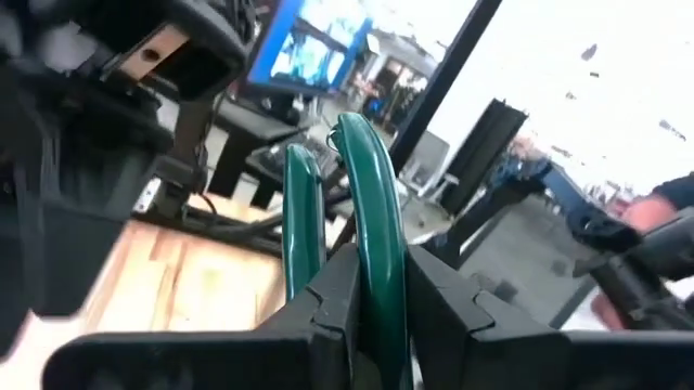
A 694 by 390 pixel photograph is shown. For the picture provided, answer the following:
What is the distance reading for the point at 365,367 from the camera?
91 millimetres

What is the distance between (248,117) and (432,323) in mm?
1013

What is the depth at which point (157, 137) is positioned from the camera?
165 mm

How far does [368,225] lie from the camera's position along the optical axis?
97 millimetres

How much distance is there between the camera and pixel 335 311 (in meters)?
0.065

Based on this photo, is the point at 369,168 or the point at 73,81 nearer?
the point at 369,168

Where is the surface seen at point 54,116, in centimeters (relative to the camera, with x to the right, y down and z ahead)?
(-11.9, -3.3, 13.9)

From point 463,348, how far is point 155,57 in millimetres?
156

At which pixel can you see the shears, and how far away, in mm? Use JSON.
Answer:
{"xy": [380, 255], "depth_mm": 94}

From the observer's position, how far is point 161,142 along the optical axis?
16.7 centimetres

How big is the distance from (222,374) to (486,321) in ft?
0.147

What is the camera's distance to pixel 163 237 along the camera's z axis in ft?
2.150

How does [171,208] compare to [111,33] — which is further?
[171,208]

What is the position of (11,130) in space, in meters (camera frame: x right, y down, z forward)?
(-0.133, -0.027, 0.137)

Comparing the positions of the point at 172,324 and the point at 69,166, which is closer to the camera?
the point at 69,166

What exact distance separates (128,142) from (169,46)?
50 millimetres

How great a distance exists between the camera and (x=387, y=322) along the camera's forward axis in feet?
0.293

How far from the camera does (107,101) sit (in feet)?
0.475
